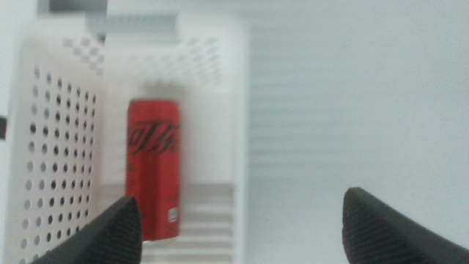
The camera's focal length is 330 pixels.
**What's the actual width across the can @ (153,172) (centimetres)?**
4.9 cm

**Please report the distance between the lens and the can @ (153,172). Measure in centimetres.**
30.0 cm

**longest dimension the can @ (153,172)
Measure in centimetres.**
12.6 cm

